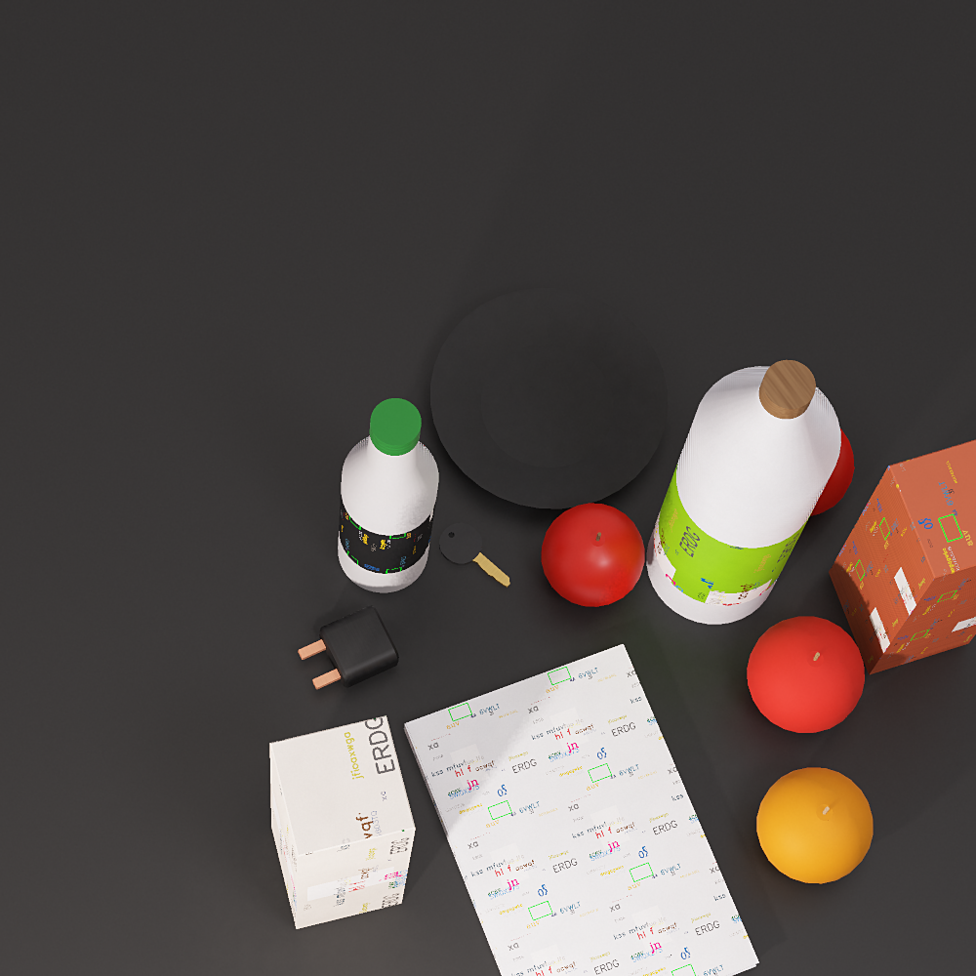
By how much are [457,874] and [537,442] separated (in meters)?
0.300

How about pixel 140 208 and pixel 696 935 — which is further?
pixel 140 208

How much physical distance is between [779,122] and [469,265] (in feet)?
0.818

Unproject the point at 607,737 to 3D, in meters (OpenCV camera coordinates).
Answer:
(0.077, 0.161, 1.830)

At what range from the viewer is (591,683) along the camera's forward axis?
184.2 cm

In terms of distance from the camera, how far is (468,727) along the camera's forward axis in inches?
71.90

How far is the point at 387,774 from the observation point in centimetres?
161.4

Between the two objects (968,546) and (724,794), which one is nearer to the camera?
(968,546)

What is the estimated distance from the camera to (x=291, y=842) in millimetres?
1625

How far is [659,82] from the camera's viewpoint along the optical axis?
2.013m

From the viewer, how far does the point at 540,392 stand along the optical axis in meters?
1.920

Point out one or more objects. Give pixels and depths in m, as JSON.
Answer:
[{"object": "charger", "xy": [354, 648], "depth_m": 1.827}]

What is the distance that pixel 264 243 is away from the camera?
6.395 ft

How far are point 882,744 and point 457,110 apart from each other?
535mm

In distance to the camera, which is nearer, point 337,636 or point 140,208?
point 337,636

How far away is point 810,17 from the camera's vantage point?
2.040 meters

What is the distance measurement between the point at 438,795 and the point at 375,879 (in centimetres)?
11.5

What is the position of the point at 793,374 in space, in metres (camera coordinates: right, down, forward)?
(0.173, -0.064, 1.602)
